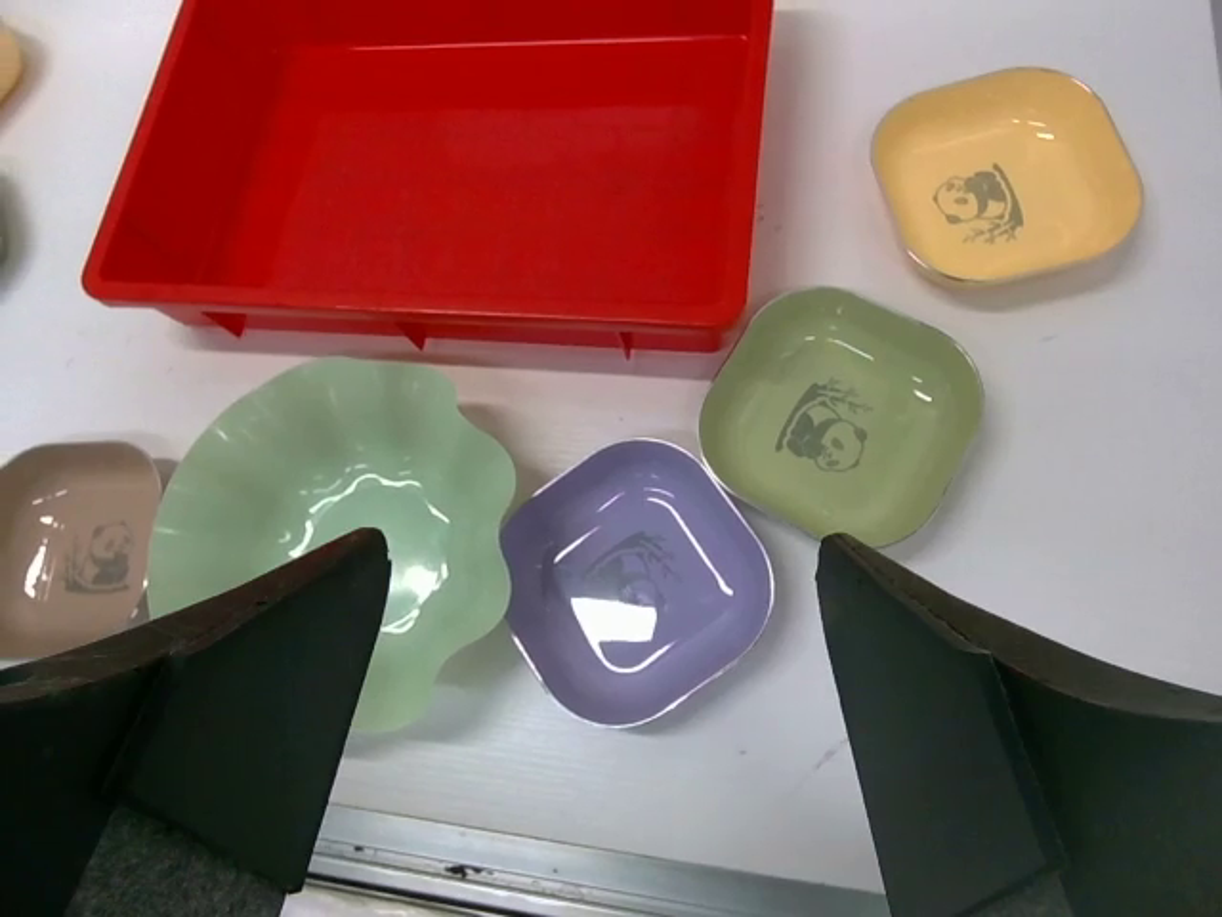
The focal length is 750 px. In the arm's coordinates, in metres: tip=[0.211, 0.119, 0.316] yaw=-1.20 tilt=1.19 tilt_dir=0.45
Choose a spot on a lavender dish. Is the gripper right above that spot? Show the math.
Lavender dish: pixel (638, 568)
Where the gripper would land: (718, 644)
Offset right in the picture ≈ -0.047 m
Offset up in the picture ≈ 0.046 m
Picture right, in the arm's axes = (cos(yaw), sin(yaw)) = (cos(-1.20), sin(-1.20)) = (0.362, -0.932)
Picture up, in the arm's axes = (-sin(yaw), cos(yaw)) = (0.932, 0.362)
Move = offset right · picture right + offset up · picture up = -0.047 · (0.362, -0.932) + 0.046 · (0.932, 0.362) = (0.026, 0.060) m
Target = tip + move = (0.211, 0.119) + (0.026, 0.060) = (0.237, 0.179) m
Length of the move = √(0.026² + 0.060²) = 0.065 m
Lined up (within 0.02 m)? 0.065 ≥ 0.02, so no
